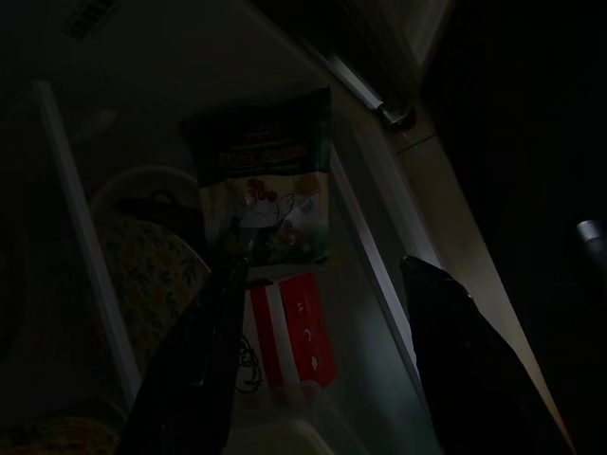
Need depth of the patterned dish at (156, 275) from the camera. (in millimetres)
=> 316 millimetres or so.
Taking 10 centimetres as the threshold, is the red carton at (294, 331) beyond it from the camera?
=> yep
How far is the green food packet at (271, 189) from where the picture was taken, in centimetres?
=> Estimated at 33.1 centimetres.
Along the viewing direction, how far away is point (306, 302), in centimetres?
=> Estimated at 33.3 centimetres.
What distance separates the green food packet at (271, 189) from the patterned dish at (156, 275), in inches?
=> 4.7 inches or so.
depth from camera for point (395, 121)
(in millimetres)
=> Around 683 millimetres.
